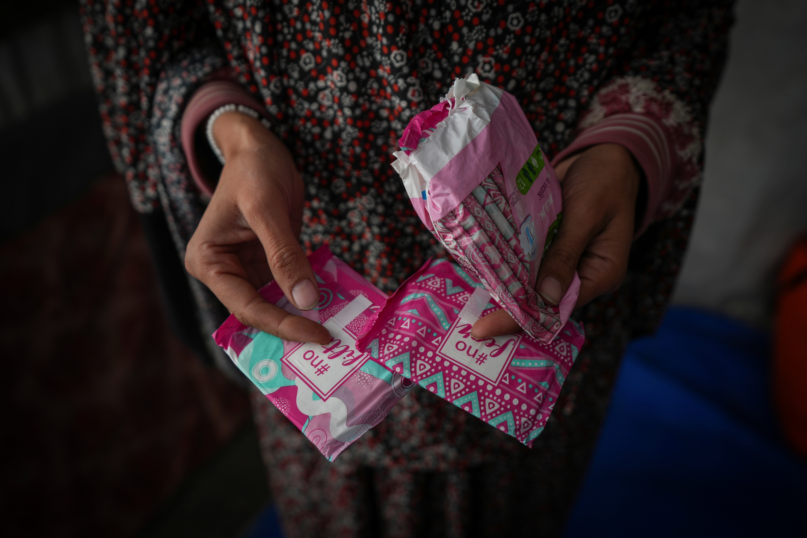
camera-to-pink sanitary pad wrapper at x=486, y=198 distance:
32 centimeters
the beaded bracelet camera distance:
43 centimeters
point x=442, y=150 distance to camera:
30 centimeters
